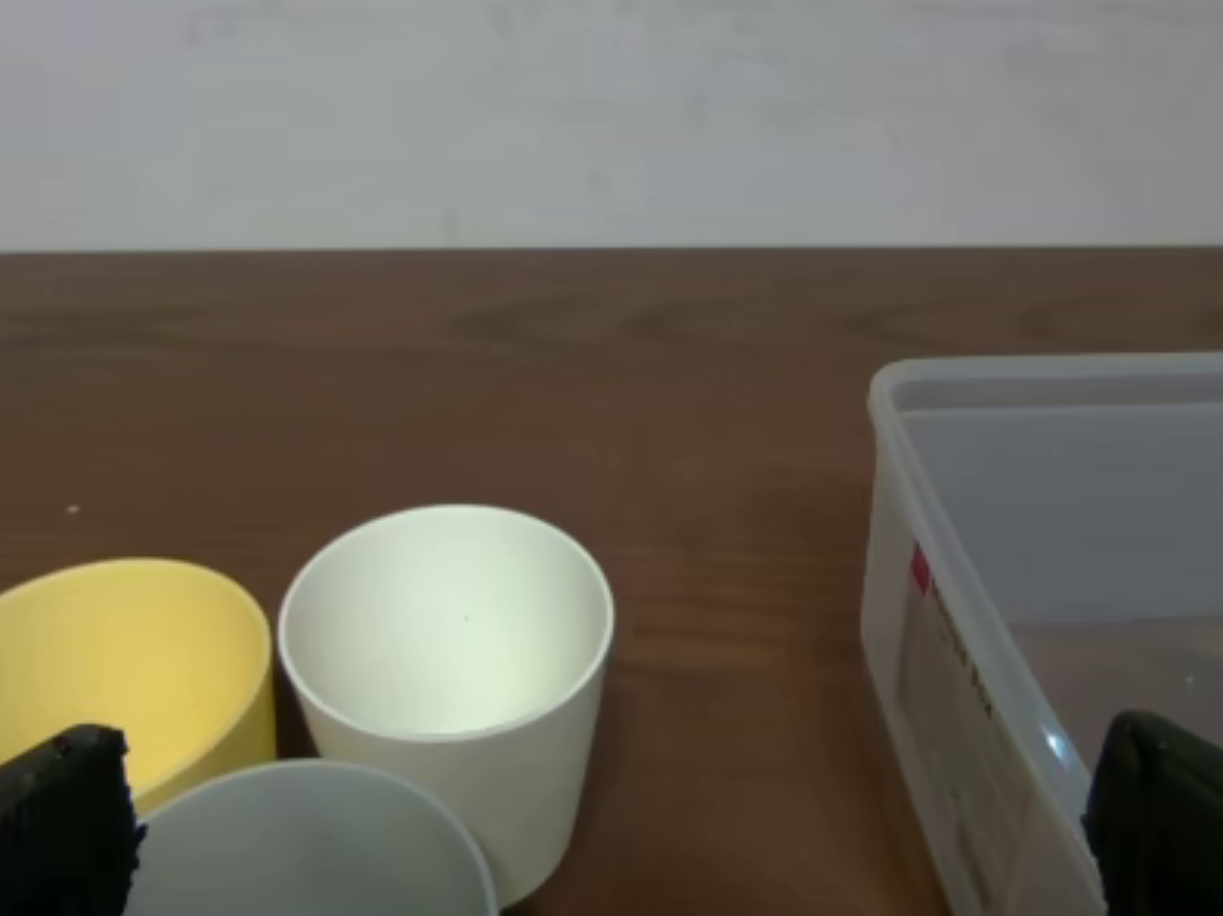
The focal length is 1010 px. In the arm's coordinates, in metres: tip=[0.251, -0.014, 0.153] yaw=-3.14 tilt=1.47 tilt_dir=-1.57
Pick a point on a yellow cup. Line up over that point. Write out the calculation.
Yellow cup: pixel (122, 645)
Spot straight below the gripper: below the image
Error right in the image ≈ -0.114 m
Error up in the image ≈ 0.120 m
Image right, in the arm's axes = (cos(yaw), sin(yaw)) = (cos(-3.14), sin(-3.14)) = (-1.000, -0.002)
Image up, in the arm's axes = (-sin(yaw), cos(yaw)) = (0.002, -1.000)
Move = error right · image right + error up · image up = -0.114 · (-1.000, -0.002) + 0.120 · (0.002, -1.000) = (0.114, -0.120) m
Target = tip + move = (0.251, -0.014) + (0.114, -0.120) = (0.365, -0.134) m
Distance to move = √(0.114² + (-0.120)²) = 0.166 m
Lined up before moving (within 0.02 m)? 0.166 ≥ 0.02, so no
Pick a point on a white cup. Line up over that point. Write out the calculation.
White cup: pixel (444, 635)
Spot straight below the gripper: below the image
Error right in the image ≈ -0.036 m
Error up in the image ≈ 0.141 m
Image right, in the arm's axes = (cos(yaw), sin(yaw)) = (cos(-3.14), sin(-3.14)) = (-1.000, -0.002)
Image up, in the arm's axes = (-sin(yaw), cos(yaw)) = (0.002, -1.000)
Move = error right · image right + error up · image up = -0.036 · (-1.000, -0.002) + 0.141 · (0.002, -1.000) = (0.036, -0.141) m
Target = tip + move = (0.251, -0.014) + (0.036, -0.141) = (0.287, -0.155) m
Distance to move = √(0.036² + (-0.141)²) = 0.146 m
Lined up before moving (within 0.02 m)? 0.146 ≥ 0.02, so no
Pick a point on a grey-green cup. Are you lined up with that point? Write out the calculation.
Grey-green cup: pixel (314, 874)
Spot straight below the gripper: below the image
Error right in the image ≈ -0.052 m
Error up in the image ≈ 0.060 m
Image right, in the arm's axes = (cos(yaw), sin(yaw)) = (cos(-3.14), sin(-3.14)) = (-1.000, -0.002)
Image up, in the arm's axes = (-sin(yaw), cos(yaw)) = (0.002, -1.000)
Move = error right · image right + error up · image up = -0.052 · (-1.000, -0.002) + 0.060 · (0.002, -1.000) = (0.052, -0.060) m
Target = tip + move = (0.251, -0.014) + (0.052, -0.060) = (0.303, -0.074) m
Distance to move = √(0.052² + (-0.060)²) = 0.079 m
Lined up (within 0.02 m)? 0.079 ≥ 0.02, so no
